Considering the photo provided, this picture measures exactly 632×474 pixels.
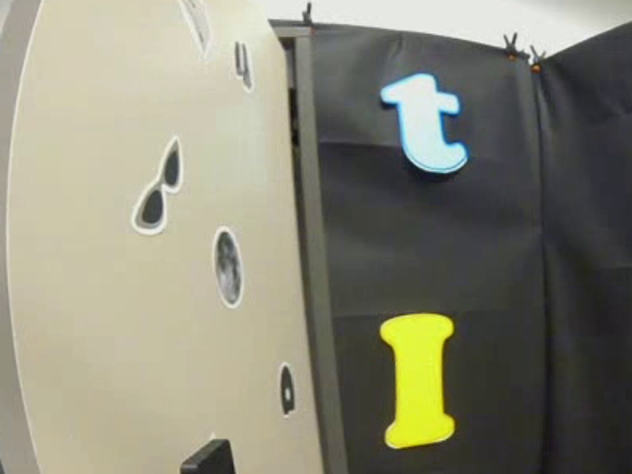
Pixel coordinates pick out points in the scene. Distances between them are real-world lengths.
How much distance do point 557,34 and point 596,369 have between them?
132.9cm

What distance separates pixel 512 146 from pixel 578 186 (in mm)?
235

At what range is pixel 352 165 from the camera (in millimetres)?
1242

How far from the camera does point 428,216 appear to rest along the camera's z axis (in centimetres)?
126.5

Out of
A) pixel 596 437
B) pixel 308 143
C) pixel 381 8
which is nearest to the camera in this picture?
pixel 308 143

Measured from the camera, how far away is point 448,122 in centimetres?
134.8

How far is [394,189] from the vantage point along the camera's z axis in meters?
1.258

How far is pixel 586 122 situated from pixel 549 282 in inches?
20.25

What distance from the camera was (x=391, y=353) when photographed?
45.96 inches

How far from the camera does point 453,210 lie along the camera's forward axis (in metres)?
1.288

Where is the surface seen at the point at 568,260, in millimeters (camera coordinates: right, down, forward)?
(648, 47, 1247)

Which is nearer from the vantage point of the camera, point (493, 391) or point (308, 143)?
point (308, 143)

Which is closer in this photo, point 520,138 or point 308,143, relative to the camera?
point 308,143

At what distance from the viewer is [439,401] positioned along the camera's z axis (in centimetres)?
117.2

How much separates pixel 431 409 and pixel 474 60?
1136 mm

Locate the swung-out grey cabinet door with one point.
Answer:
(114, 356)

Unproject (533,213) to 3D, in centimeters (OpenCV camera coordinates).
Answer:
(58.6, -9.1, 135.3)

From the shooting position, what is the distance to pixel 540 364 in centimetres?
126.1
